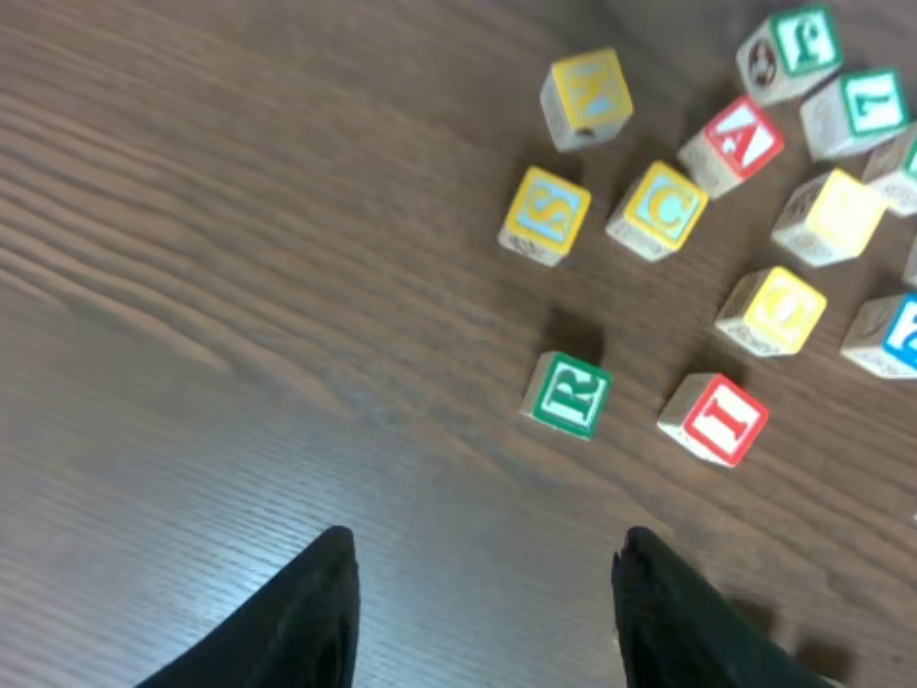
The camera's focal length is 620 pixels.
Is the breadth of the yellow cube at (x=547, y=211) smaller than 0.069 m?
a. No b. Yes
b
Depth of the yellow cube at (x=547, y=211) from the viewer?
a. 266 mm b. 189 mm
a
